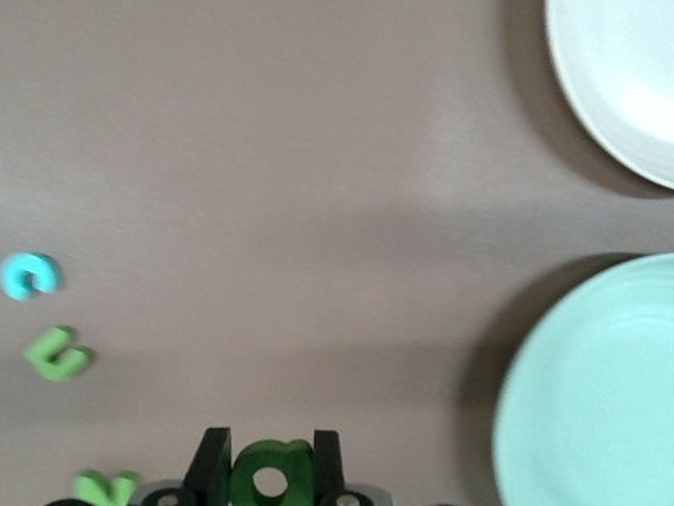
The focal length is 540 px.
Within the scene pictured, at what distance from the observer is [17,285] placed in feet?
0.865

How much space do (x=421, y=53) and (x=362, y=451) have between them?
0.222 m

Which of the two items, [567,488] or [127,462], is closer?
[127,462]

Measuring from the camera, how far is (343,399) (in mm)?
301

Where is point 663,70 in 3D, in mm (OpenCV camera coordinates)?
(181, -101, 313)

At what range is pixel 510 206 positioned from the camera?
1.011 ft

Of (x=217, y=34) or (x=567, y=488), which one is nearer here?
(x=217, y=34)

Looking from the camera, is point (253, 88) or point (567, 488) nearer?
point (253, 88)

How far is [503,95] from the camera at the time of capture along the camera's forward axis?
0.304 meters

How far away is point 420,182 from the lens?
30.0cm

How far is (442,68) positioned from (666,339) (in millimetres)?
201

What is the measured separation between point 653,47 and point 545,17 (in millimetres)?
64

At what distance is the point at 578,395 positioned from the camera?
1.029 ft

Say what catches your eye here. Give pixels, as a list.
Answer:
- green letter (273, 483)

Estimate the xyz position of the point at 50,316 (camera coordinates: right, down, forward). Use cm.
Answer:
(-15.2, 3.4, 27.5)

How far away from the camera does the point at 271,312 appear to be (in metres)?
0.292

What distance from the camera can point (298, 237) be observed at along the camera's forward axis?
292 millimetres

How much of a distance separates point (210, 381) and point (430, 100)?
0.636 feet
